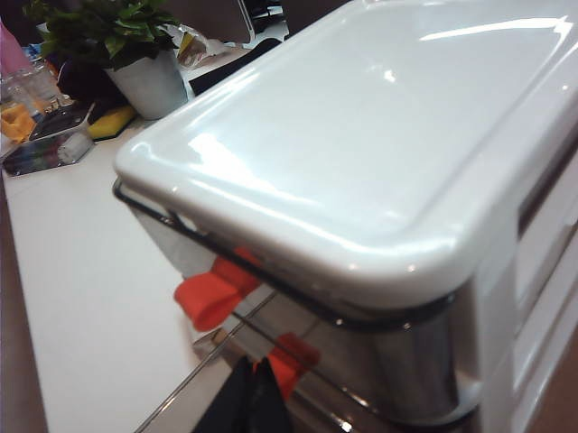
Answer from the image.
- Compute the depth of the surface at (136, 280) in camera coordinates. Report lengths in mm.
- Its depth is about 505 millimeters.
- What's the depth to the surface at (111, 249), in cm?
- Depth: 57.8 centimeters.
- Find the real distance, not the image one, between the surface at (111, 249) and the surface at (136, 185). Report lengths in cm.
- The distance is about 49.2 centimeters.
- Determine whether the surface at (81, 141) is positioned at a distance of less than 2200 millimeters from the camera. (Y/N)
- Y
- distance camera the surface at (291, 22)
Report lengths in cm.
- Looks like 90.3 centimeters.
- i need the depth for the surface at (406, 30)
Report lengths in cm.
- About 18.0 centimeters from the camera.
